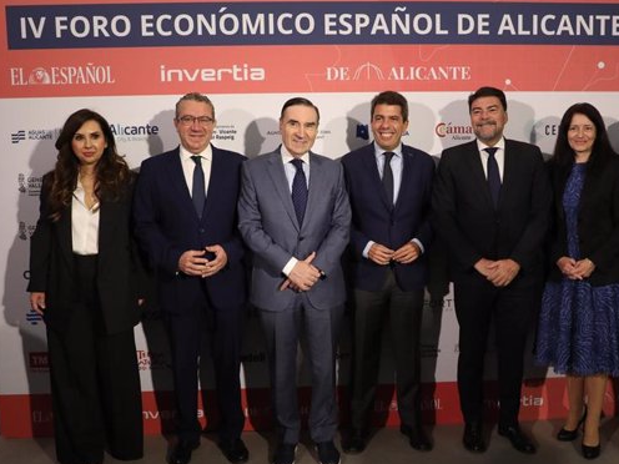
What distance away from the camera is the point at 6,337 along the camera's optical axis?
3.71m

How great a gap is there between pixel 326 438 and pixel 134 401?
1039mm

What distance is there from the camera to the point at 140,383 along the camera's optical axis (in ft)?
11.1

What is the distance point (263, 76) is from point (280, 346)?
1569mm

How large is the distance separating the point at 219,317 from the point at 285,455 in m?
0.80

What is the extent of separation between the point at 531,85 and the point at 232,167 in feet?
6.07

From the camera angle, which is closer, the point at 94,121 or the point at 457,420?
the point at 94,121

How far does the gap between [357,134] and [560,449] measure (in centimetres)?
212

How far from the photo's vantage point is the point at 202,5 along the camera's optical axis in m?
3.50

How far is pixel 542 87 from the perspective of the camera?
3540 millimetres

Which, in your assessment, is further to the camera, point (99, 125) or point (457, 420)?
point (457, 420)

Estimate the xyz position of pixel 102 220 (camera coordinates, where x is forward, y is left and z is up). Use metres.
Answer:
(3.02, 1.01, 0.06)

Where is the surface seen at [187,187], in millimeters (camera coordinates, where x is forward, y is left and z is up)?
(3067, 609, 222)

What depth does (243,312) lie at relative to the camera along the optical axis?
3.20 meters

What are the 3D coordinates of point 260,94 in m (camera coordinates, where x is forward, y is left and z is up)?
(3.55, 0.29, 0.81)

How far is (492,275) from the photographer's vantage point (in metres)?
3.00

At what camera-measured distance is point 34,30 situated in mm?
3516

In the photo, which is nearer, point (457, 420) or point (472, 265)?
point (472, 265)

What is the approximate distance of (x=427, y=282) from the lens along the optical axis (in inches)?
135

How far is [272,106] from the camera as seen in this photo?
3559 mm

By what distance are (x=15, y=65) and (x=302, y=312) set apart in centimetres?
217
